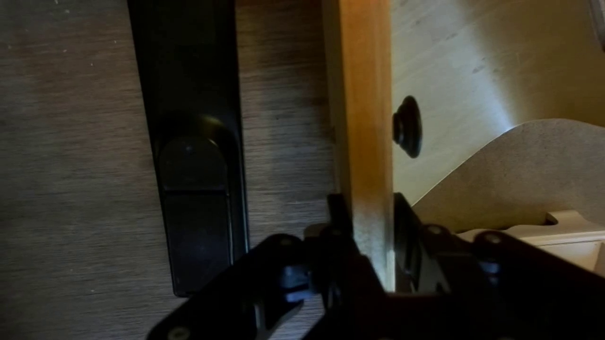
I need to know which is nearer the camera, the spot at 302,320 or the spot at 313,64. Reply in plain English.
The spot at 313,64 is nearer the lens.
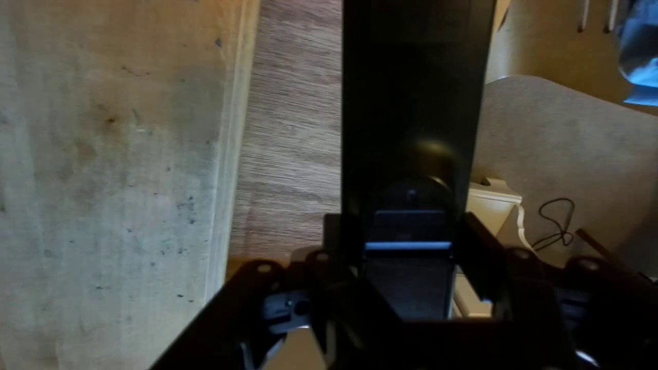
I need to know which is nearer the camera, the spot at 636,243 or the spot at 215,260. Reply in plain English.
The spot at 215,260 is nearer the lens.
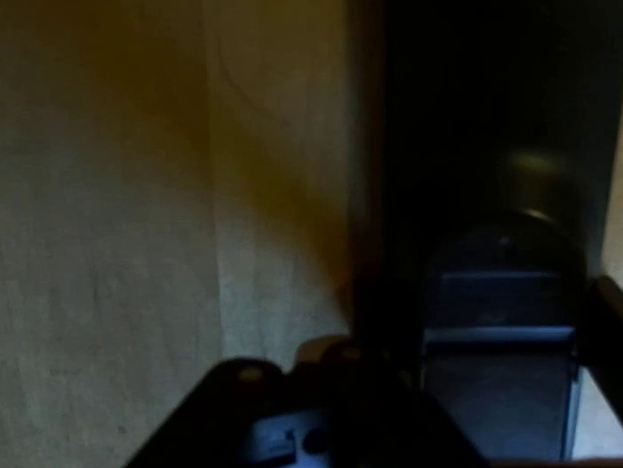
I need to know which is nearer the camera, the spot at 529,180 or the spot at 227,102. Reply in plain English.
The spot at 529,180 is nearer the lens.
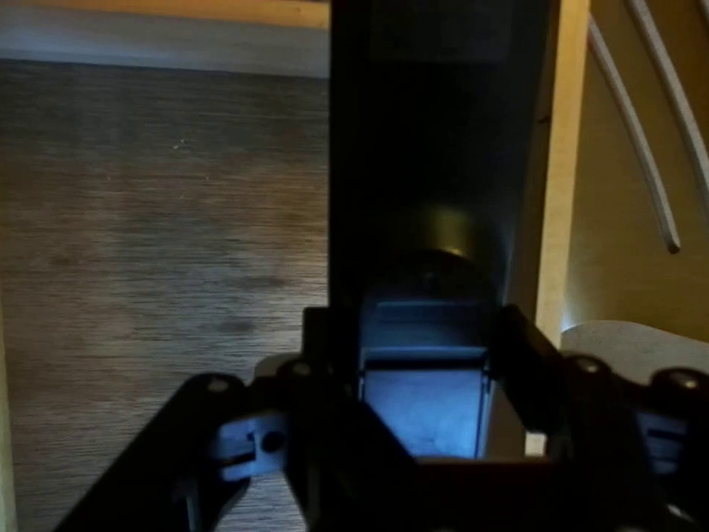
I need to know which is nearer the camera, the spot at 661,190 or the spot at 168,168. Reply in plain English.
The spot at 168,168 is nearer the lens.
